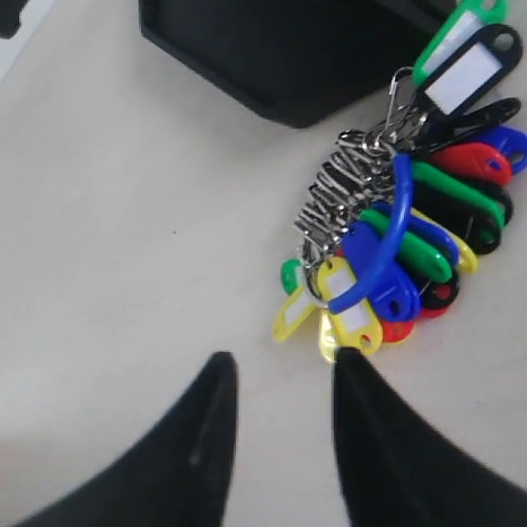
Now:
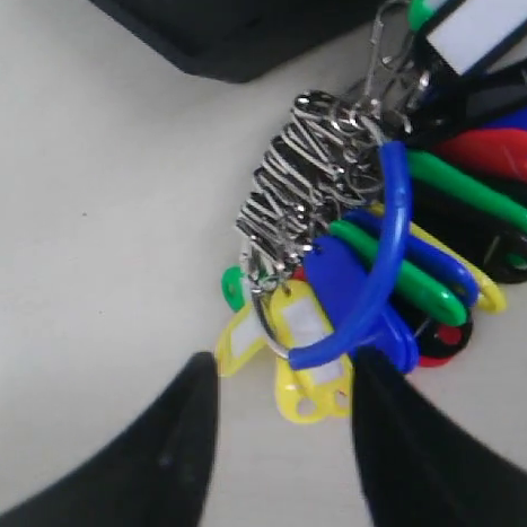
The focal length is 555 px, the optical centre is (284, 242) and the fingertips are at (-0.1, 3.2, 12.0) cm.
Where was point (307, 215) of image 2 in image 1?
[346, 212]
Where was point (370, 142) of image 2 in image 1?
[389, 161]
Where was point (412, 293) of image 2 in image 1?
[415, 258]
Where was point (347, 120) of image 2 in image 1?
[374, 146]
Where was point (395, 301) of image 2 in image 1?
[404, 268]
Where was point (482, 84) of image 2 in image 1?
[461, 121]
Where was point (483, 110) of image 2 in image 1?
[460, 135]
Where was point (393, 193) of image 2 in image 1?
[400, 185]
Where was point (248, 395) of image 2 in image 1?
[296, 361]
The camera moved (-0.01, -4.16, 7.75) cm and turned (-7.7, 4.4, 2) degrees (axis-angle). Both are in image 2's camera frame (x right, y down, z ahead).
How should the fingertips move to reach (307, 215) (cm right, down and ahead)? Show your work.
In image 1: (346, 212)
Lens distortion: small
With the camera's turn undone = (346, 212) rotated by (7.7, -4.4, -2) degrees = (301, 135)
Shift in y = 135 − 215 = -80 px
Pixels from centre = 135 − 242 = -107 px
Depth = (focal length × move down − pixels from centre × move ahead) / shift = (555 × (-4.16) − (-107) × 7.75) / (-80) = (-2308.8 − (-829.25)) / (-80) = -1479.55 / (-80) = 18.5 cm
Right of the camera = (x − centre x) × depth / focal length = (307 − 284) × 18.5 / 555 = 0.8 cm
Down from the camera = (y − centre y) × depth / focal length = (215 − 242) × 18.5 / 555 = -0.9 cm
Offset = (right, down, depth) − fingertips = (0.8, -0.9, 18.5) − (-0.1, 3.2, 12.0) = (0.9, -4.1, 6.5) cm
Would the fingertips close on that exact spot? no
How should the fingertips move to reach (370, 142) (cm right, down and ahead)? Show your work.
In image 1: (389, 161)
Lens distortion: small
With the camera's turn undone = (389, 161) rotated by (7.7, -4.4, -2) degrees = (344, 81)
Shift in y = 81 − 142 = -61 px
Pixels from centre = 81 − 242 = -161 px
Depth = (focal length × move down − pixels from centre × move ahead) / shift = (555 × (-4.16) − (-161) × 7.75) / (-61) = (-2308.8 − (-1247.75)) / (-61) = -1061.05 / (-61) = 17.4 cm
Right of the camera = (x − centre x) × depth / focal length = (370 − 284) × 17.4 / 555 = 2.7 cm
Down from the camera = (y − centre y) × depth / focal length = (142 − 242) × 17.4 / 555 = -3.1 cm
Offset = (right, down, depth) − fingertips = (2.7, -3.1, 17.4) − (-0.1, 3.2, 12.0) = (2.8, -6.3, 5.4) cm
Would the fingertips close on that exact spot? no
